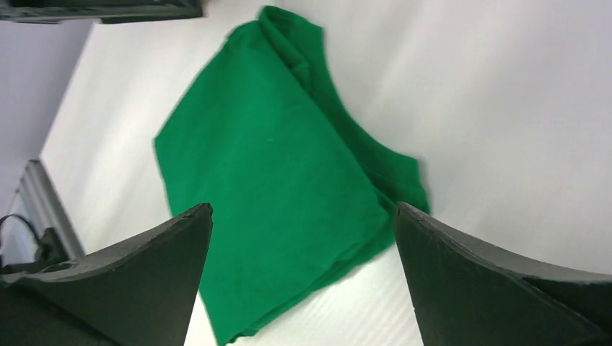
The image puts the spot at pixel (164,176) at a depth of 344 millimetres.
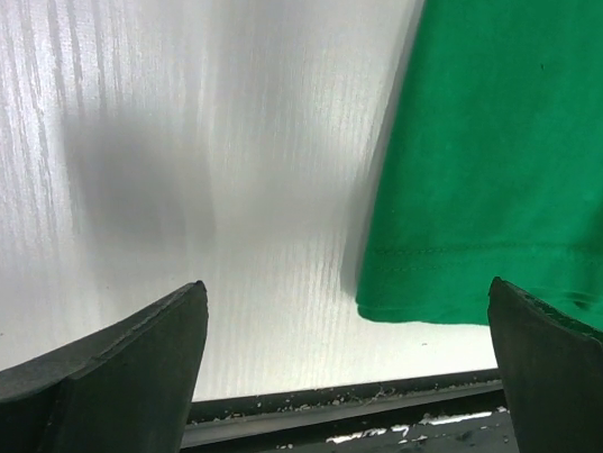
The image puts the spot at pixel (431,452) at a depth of 220 millimetres.
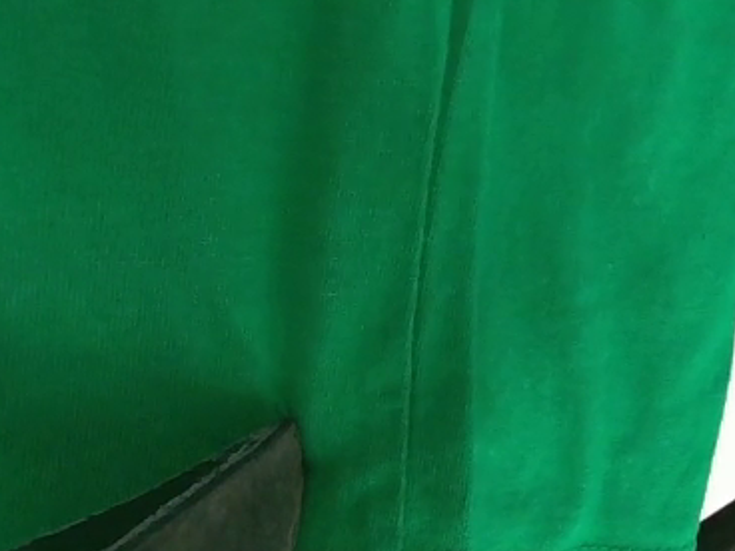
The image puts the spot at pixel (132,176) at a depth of 130 millimetres.
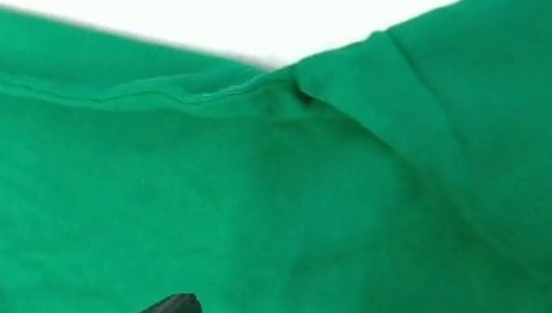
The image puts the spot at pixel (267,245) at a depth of 184 millimetres.
